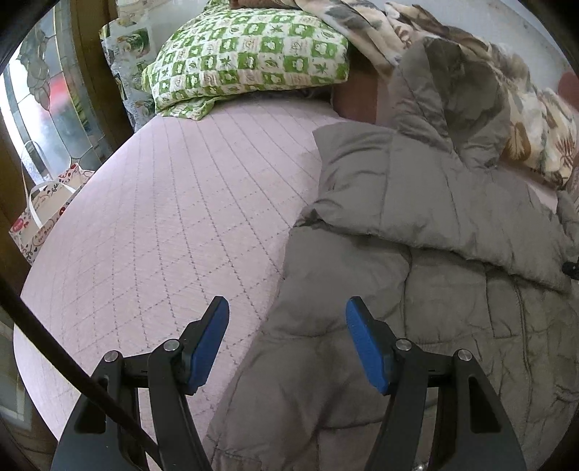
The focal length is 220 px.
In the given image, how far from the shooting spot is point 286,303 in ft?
0.49

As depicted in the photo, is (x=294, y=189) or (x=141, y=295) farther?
(x=294, y=189)

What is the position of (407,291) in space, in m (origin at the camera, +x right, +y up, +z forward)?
(0.088, -0.036, 0.147)

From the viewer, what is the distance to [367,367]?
3.00 inches

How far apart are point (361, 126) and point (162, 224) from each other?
0.890 ft

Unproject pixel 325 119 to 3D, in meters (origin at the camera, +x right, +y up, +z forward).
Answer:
(0.078, 0.255, 0.407)

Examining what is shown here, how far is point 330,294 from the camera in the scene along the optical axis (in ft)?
0.49

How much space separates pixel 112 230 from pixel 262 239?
0.22 meters

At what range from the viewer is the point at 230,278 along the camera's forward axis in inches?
7.65

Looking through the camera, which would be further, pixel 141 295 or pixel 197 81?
pixel 197 81

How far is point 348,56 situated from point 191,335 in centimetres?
46.9

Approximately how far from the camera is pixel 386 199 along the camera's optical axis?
0.16 m

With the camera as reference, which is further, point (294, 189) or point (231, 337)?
point (294, 189)

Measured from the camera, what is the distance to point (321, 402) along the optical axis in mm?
106

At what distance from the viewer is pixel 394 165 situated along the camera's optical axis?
0.614 feet

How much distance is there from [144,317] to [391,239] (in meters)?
0.22

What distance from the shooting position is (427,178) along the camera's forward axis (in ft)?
0.57

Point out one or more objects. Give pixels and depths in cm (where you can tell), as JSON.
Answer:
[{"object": "grey puffer jacket", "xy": [415, 202], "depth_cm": 15.6}, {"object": "pink quilted bed cover", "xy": [163, 217], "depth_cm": 24.8}, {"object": "paper bag", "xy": [39, 214]}, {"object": "green checked pillow", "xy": [250, 54], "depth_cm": 30.9}]
